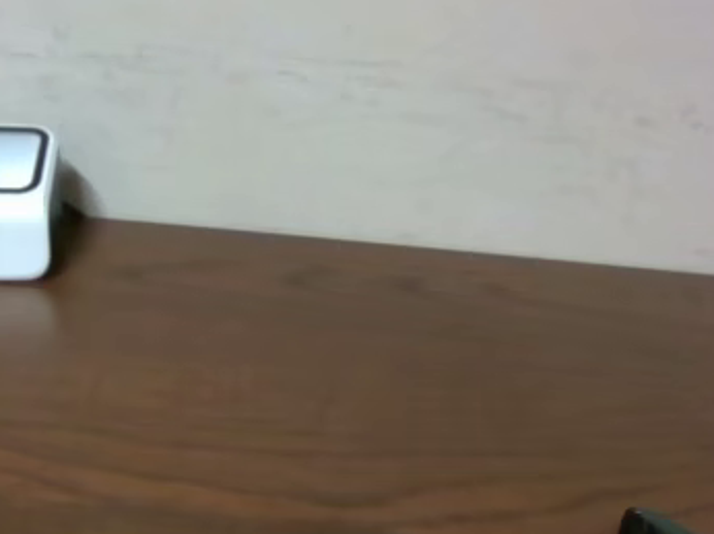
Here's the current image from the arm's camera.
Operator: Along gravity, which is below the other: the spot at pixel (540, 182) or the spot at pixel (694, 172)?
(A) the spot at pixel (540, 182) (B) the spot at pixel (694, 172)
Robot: A
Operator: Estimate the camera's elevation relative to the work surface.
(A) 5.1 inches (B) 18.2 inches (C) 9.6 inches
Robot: C
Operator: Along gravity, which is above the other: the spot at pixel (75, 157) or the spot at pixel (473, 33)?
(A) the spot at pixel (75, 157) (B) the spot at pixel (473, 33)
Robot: B
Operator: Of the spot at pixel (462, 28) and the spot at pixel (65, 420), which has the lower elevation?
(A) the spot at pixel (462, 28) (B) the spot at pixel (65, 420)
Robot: B
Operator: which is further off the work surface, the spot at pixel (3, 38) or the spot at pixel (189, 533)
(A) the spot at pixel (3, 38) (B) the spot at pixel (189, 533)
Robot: A
